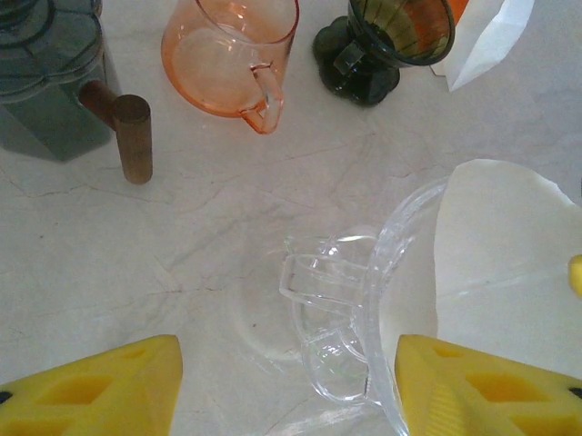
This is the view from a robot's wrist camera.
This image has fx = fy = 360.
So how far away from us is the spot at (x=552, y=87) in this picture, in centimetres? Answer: About 48.7 cm.
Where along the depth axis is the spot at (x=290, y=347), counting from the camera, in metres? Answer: Roughly 0.283 m from the viewpoint.
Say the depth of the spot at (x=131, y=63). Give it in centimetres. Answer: It's 28.6 cm away.
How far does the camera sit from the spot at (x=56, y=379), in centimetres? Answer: The spot at (x=56, y=379) sits about 6.8 cm away.
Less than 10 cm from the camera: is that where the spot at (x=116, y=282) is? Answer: no
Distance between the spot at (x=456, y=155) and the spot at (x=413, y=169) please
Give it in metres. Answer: They're about 0.066 m apart.
